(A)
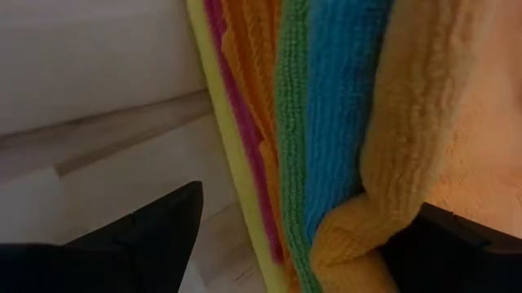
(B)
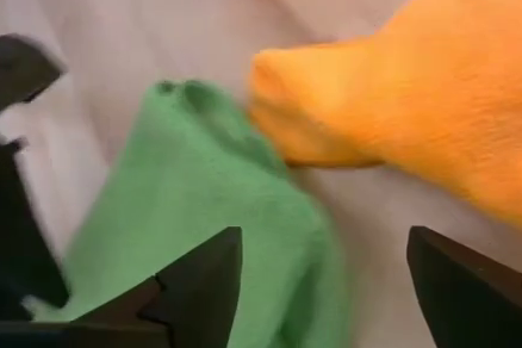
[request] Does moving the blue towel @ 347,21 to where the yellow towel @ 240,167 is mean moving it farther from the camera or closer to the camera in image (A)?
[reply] farther
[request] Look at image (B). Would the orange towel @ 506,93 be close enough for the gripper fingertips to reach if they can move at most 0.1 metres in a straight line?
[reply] yes
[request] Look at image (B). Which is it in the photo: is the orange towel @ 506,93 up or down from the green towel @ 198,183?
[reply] up
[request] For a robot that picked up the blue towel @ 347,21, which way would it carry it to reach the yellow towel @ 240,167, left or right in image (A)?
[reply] left
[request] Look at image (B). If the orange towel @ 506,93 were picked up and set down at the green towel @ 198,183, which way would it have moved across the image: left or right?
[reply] left
